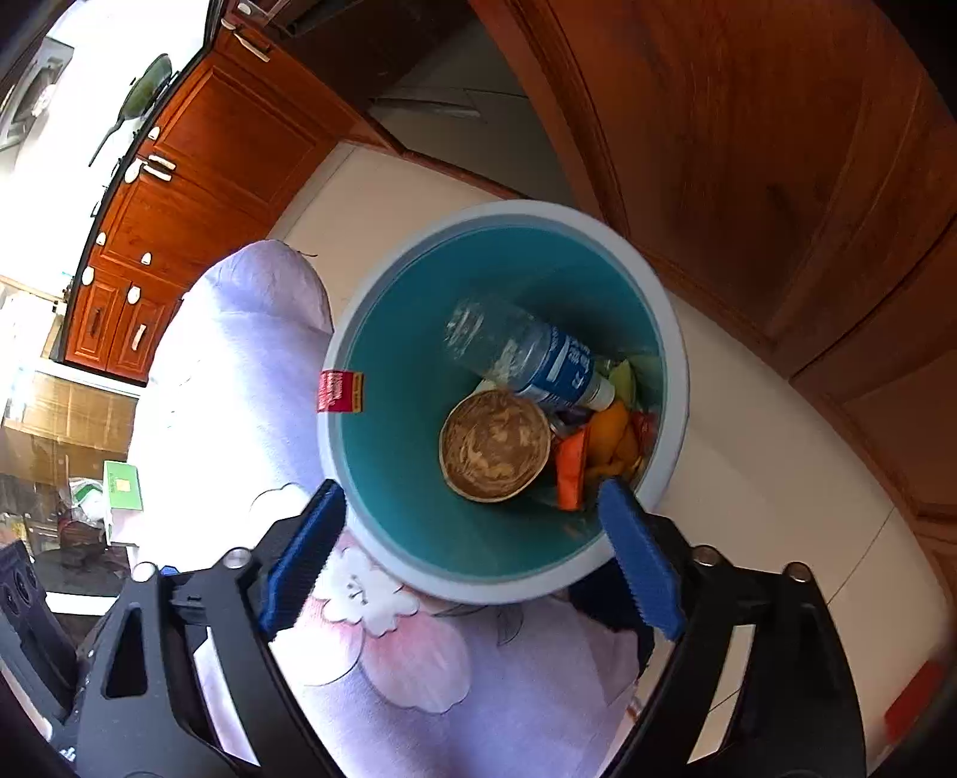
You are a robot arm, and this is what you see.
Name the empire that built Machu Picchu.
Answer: The Inca Empire
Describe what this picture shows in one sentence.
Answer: A gripper is held over a round teal bin with a clear plastic bottle, a round brown item and orange scraps inside, next to someone in floral lavender clothing in a room with reddish-brown wooden cabinets.
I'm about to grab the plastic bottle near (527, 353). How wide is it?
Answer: 2.4 inches.
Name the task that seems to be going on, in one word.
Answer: Cleaning
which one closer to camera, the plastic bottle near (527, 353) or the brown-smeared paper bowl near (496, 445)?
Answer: The plastic bottle.
